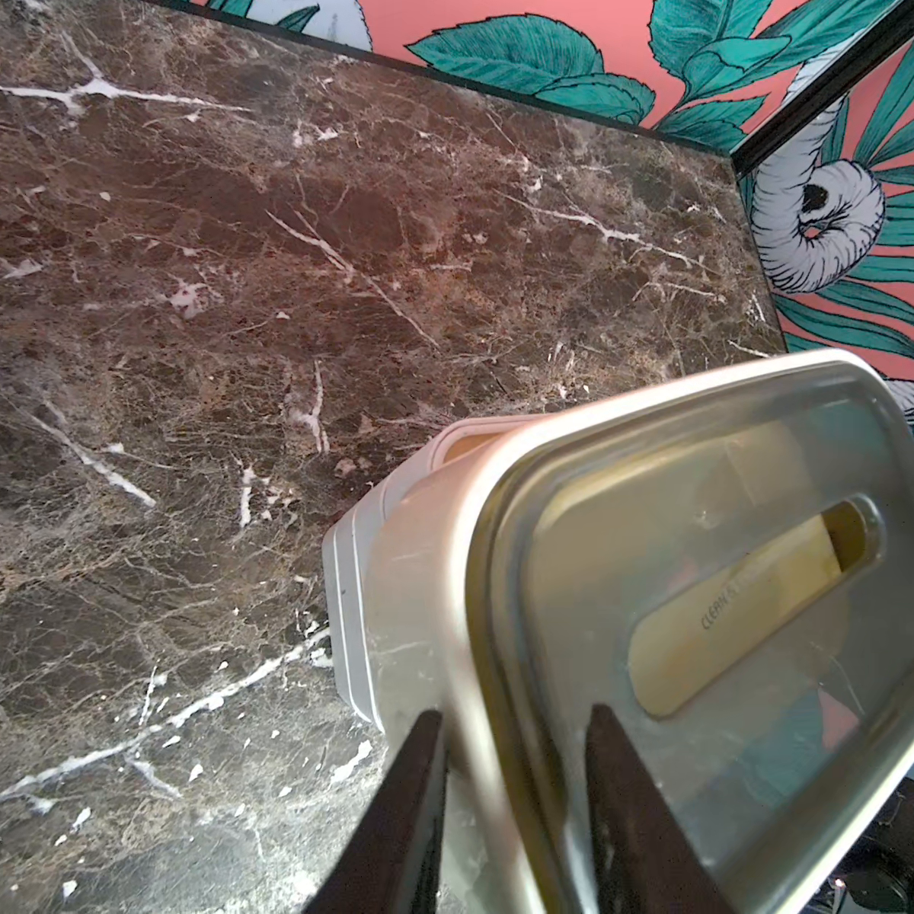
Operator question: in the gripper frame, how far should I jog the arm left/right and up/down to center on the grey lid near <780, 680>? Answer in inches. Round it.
Right: 3in, then down: 1in
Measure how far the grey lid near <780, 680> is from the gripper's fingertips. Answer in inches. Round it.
Around 3in
